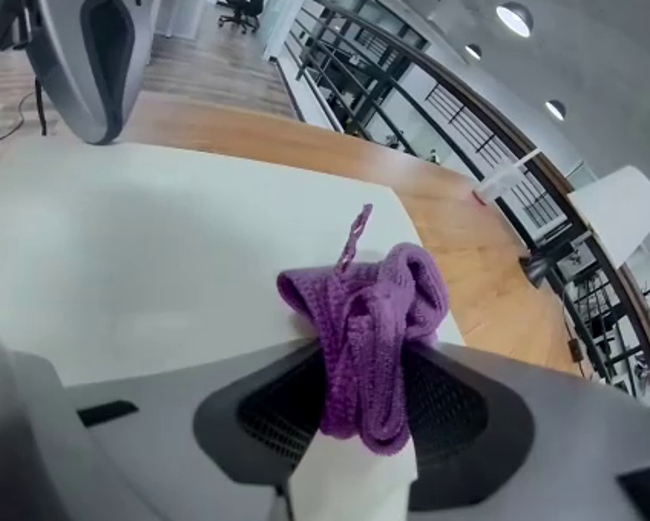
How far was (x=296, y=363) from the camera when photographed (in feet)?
0.291

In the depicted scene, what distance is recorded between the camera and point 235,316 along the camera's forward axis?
110mm

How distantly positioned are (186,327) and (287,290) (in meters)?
0.052

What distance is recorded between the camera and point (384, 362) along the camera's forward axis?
0.094 meters

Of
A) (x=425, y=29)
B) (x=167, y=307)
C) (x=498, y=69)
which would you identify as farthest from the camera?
(x=425, y=29)

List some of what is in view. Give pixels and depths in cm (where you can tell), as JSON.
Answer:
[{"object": "cloth", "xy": [370, 302], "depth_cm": 10.1}, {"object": "board", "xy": [147, 256]}]

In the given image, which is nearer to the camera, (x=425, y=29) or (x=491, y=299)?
(x=491, y=299)

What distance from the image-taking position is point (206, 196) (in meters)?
0.133

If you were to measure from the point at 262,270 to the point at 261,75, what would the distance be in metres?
2.751

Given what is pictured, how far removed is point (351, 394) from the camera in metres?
0.095

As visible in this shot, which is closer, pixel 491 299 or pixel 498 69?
pixel 491 299

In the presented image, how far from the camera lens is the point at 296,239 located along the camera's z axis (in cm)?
14.6

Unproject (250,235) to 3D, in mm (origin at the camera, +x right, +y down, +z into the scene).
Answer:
(-43, -14, 134)

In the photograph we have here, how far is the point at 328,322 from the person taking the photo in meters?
0.111

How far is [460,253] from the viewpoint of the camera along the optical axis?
1.135 feet

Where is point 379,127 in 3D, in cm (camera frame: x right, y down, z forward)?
(91.2, -233.8, 358.5)

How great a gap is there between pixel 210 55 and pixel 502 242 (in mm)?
2977

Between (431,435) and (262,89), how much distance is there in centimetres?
252.6
